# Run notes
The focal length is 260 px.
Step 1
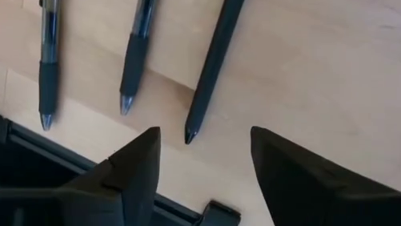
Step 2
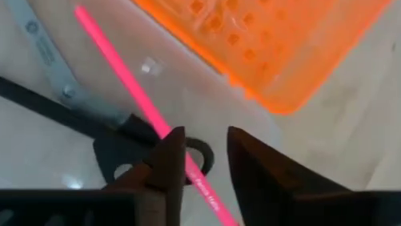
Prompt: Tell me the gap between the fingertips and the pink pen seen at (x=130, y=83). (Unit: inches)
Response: 2.8

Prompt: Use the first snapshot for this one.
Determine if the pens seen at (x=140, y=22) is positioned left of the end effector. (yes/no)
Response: Yes.

